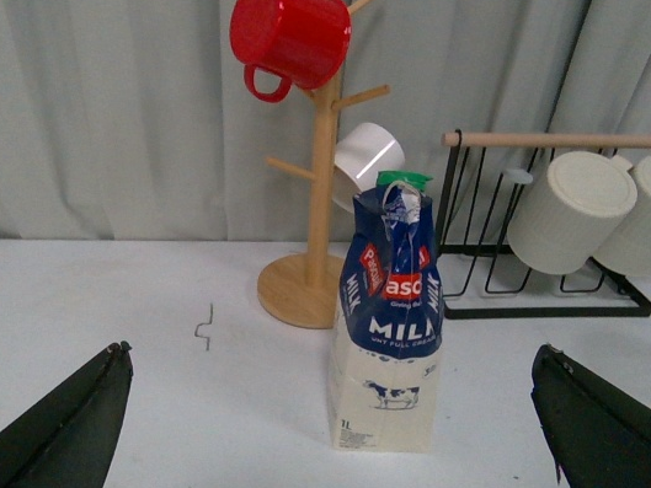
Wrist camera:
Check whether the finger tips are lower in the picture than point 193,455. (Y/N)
N

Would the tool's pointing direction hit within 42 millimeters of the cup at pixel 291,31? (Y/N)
Y

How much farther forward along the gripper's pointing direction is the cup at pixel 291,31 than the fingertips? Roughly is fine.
Roughly 298 millimeters

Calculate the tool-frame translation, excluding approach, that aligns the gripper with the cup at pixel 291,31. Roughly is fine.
Right 1 millimeter; up 27 millimeters

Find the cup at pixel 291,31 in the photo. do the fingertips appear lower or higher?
Lower

